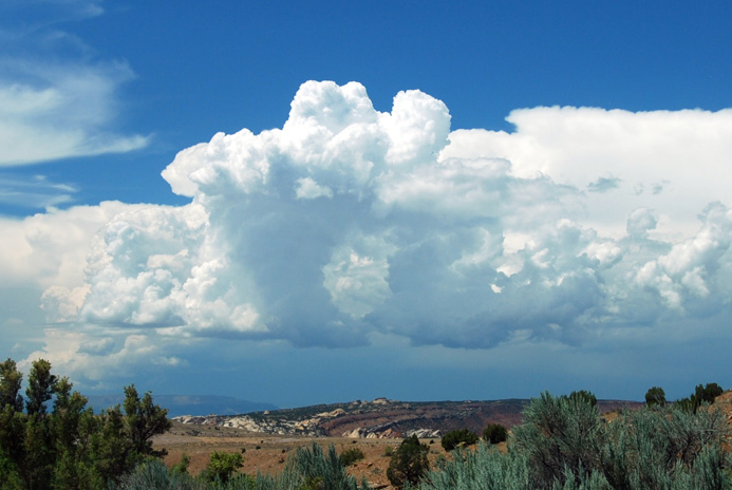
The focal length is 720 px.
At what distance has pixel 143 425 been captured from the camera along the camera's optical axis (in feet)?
94.2

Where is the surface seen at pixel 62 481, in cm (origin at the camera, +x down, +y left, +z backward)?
(580, 742, -1782)

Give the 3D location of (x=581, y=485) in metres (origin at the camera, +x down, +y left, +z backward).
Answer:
(2.36, -2.11, -7.05)

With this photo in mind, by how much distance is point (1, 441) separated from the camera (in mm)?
17681

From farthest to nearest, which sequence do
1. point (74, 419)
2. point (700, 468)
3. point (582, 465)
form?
point (74, 419) → point (582, 465) → point (700, 468)

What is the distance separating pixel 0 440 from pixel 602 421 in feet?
46.3

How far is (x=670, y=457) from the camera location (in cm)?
1186

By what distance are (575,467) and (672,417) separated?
8.60 ft

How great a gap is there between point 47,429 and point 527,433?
1288 centimetres

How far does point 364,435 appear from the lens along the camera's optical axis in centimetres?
7786

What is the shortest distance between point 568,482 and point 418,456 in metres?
21.8

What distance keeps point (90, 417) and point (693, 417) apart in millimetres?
19267

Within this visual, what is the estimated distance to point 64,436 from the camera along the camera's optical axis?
1904 cm

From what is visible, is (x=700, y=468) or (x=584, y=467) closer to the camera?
(x=700, y=468)

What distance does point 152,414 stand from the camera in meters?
29.1

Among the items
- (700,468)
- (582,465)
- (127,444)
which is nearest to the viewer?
(700,468)

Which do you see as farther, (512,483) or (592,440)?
(592,440)

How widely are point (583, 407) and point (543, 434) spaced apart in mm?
830

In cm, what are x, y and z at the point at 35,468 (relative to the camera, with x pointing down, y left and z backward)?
(547, 808, -1777)

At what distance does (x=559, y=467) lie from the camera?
1103 centimetres

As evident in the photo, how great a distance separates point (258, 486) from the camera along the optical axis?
13.0 meters

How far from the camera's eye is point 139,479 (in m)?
17.0

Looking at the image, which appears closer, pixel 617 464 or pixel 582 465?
pixel 617 464
